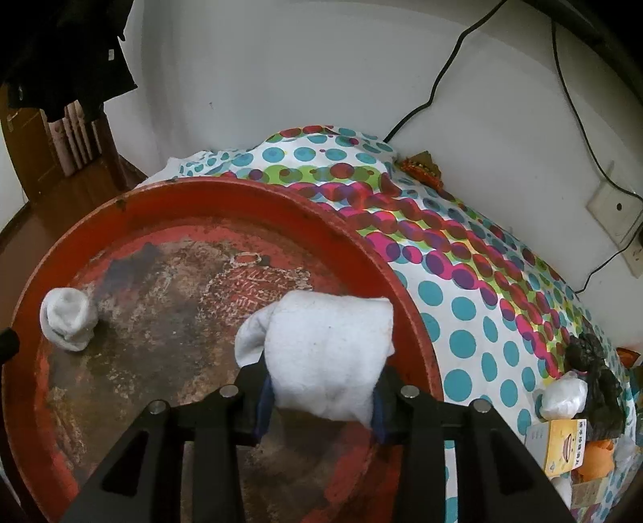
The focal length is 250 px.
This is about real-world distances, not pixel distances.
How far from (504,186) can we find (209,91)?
627 mm

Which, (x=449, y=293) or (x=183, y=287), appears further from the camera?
(x=449, y=293)

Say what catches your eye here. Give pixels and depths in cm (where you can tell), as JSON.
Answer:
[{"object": "wall socket", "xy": [615, 213]}, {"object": "cloth", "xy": [462, 282], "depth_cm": 20.2}, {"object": "yellow box", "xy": [563, 447]}]

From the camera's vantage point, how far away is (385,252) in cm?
21.0

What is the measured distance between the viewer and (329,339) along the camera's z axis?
0.299 ft

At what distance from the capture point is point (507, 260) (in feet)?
0.77

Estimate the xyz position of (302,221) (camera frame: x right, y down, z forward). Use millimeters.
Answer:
(-11, -41, 179)

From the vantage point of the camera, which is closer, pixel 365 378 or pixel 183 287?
pixel 365 378

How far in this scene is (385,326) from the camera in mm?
93

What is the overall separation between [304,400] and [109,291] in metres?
0.18

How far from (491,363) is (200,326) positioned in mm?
224

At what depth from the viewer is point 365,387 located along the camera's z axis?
84mm

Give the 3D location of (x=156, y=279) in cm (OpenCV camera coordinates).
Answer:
(-12.6, 0.1, 16.5)

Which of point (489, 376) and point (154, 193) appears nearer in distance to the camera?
point (489, 376)

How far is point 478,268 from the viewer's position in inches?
8.47

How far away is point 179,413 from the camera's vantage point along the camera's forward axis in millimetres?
65

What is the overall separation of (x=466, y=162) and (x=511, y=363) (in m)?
0.25

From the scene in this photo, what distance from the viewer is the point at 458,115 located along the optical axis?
22.2 cm
